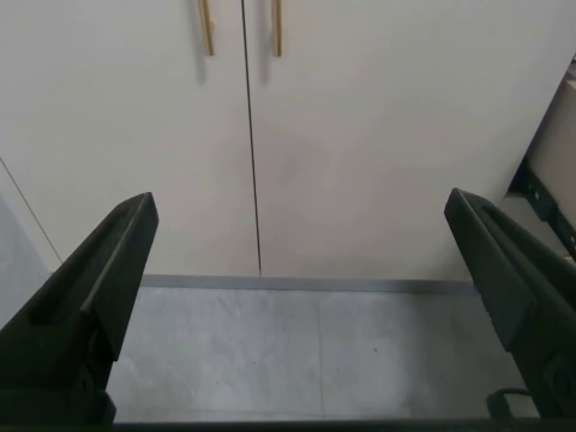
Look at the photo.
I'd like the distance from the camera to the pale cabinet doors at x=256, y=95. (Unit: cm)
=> 49.5 cm
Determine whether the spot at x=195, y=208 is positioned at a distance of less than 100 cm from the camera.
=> yes
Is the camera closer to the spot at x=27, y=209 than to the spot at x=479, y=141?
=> no
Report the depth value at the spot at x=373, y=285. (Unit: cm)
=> 84.7 cm
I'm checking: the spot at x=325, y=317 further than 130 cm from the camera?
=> no
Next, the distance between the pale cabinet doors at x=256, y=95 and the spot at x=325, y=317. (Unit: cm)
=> 49.7 cm
